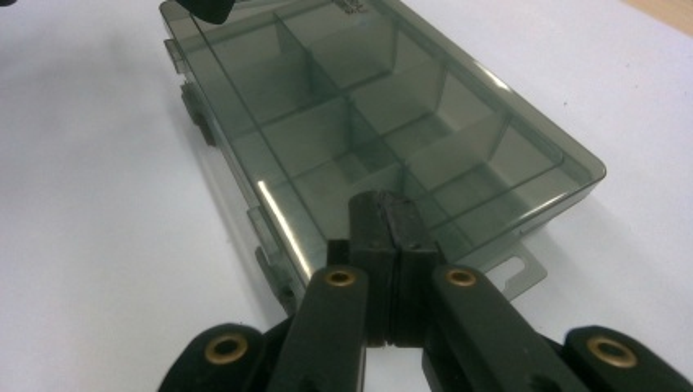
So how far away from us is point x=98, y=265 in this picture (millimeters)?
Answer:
~180 mm
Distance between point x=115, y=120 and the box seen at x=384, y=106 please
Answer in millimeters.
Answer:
~180 mm
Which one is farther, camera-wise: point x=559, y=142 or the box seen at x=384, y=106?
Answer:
the box seen at x=384, y=106
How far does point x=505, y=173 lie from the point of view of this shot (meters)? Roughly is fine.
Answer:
~0.15 m
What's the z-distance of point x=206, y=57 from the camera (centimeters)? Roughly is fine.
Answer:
~21 cm
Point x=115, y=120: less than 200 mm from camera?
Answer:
no
